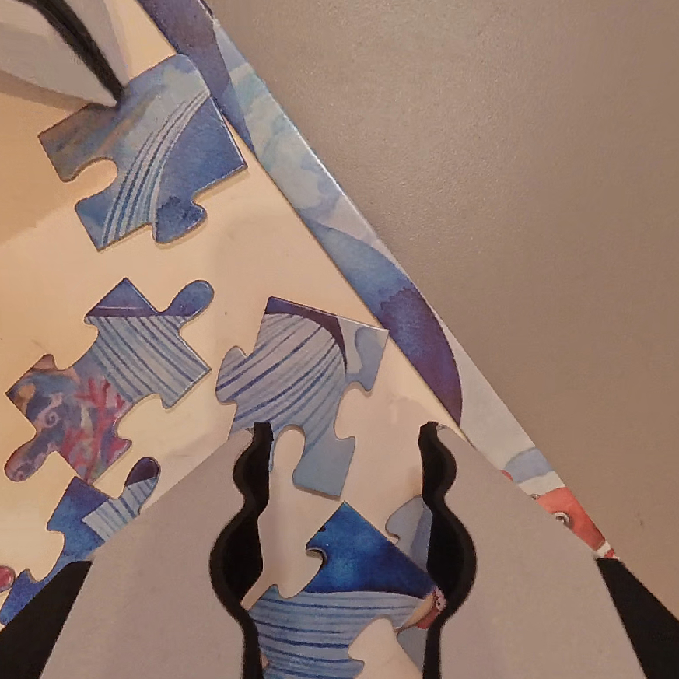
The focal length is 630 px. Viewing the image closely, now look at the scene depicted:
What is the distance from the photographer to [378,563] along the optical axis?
0.533ft

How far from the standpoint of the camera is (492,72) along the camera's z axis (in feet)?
0.61

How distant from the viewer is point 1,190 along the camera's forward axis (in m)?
0.19

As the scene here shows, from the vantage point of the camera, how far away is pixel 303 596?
0.530 ft

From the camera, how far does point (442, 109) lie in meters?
0.19

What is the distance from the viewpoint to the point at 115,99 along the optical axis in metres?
0.18

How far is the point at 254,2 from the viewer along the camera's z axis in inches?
7.64
